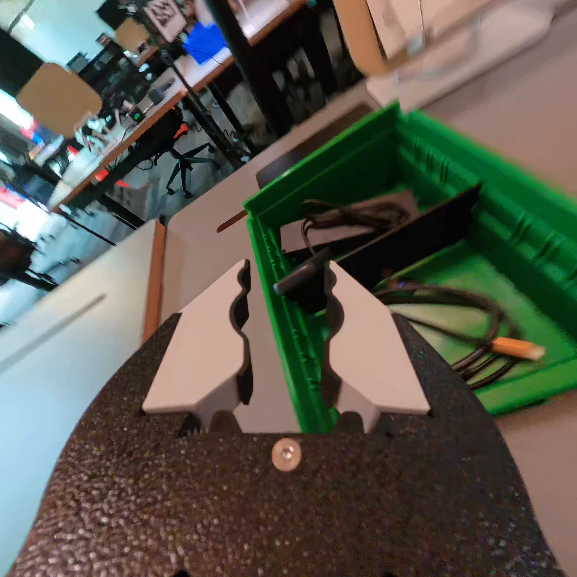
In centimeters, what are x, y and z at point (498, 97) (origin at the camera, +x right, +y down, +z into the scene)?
(28.6, -26.0, 32.9)

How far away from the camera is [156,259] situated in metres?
0.549

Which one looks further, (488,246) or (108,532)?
(488,246)

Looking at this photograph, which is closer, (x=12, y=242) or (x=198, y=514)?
(x=198, y=514)

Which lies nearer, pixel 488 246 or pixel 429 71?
pixel 488 246

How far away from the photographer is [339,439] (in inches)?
2.07

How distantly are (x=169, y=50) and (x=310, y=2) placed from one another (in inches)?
62.00

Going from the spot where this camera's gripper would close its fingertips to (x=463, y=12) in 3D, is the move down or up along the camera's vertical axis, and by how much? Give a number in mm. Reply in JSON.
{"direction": "up", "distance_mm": 299}

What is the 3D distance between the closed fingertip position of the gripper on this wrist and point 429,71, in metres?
0.494

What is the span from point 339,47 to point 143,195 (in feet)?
7.563

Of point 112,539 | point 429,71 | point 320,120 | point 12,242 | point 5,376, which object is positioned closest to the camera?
point 112,539

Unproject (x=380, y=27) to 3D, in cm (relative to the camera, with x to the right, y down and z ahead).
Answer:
(11.2, -31.5, 29.3)

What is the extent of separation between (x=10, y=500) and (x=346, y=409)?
27.11 inches

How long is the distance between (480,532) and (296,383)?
14.8cm

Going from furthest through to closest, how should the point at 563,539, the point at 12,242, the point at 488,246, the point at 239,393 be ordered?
the point at 12,242 > the point at 488,246 > the point at 563,539 > the point at 239,393

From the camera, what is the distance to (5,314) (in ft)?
11.302

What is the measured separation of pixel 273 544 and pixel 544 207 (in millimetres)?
232

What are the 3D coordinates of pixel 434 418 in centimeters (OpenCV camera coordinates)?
(3.7, 3.3, 6.1)

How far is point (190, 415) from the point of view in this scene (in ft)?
0.202

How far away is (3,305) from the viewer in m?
3.655

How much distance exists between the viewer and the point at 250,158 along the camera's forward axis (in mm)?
1850

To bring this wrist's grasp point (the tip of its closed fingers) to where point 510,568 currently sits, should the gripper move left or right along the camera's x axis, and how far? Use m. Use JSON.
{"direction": "right", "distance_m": 0.034}

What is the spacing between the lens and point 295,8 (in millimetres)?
1099

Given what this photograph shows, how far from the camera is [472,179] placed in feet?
0.681

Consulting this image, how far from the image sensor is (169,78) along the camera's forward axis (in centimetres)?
144.7

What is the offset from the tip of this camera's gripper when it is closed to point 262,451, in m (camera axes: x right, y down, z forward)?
(-0.005, 0.048, -0.102)

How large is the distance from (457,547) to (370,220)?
0.291 m
